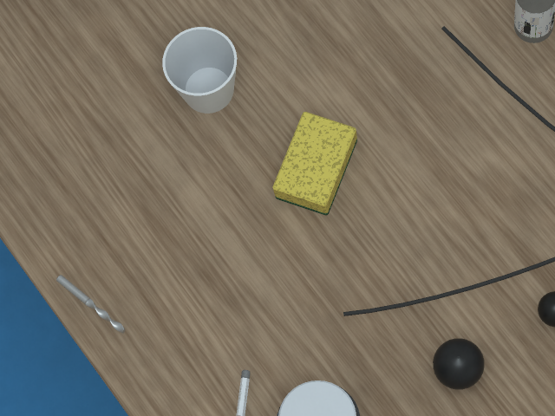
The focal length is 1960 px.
What distance separates the cup located at (201, 68) from the camera?
approximately 233 centimeters
The ball located at (458, 364) from the sponge located at (315, 163), distance?
approximately 29 centimeters
How far does the camera sit from the ball located at (458, 364)?
approximately 213 centimeters
How far off is pixel (400, 82) from the cup located at (201, 68)?
approximately 24 centimeters
I want to know how far the sponge located at (315, 163) is from the camera.
approximately 224 centimeters
